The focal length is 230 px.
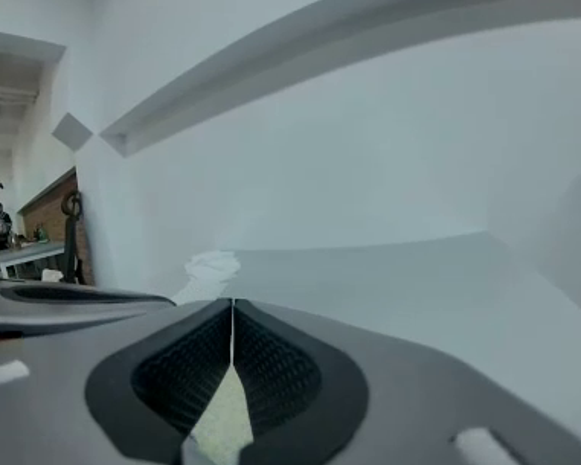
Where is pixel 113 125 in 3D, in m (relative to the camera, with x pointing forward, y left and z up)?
(0.919, 0.943, 0.554)

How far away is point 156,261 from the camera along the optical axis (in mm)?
1223

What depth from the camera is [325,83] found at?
2.181ft

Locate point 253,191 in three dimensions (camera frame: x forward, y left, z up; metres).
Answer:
(0.868, 0.139, 0.157)

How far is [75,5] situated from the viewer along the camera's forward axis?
65.2cm

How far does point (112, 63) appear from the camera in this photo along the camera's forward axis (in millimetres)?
806

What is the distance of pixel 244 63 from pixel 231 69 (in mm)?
63

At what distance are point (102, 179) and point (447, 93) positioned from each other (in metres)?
1.613

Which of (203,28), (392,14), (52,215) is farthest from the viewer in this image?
(52,215)

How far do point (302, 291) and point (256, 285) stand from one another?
122 millimetres

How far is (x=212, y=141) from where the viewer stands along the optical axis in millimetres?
879

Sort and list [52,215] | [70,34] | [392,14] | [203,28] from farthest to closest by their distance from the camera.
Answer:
[52,215]
[70,34]
[203,28]
[392,14]

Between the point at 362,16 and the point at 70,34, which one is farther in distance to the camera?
the point at 70,34

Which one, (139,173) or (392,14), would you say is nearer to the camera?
(392,14)

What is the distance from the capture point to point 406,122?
62.0 cm

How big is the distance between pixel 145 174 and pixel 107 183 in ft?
0.823

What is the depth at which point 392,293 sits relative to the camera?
1.561ft

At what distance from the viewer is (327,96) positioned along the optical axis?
678mm

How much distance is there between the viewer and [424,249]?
638 mm

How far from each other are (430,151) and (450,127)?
93 mm

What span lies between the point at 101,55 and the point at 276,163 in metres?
1.337

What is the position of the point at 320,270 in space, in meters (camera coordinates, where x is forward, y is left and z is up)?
(0.644, -0.084, -0.104)

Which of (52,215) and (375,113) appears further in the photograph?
(52,215)
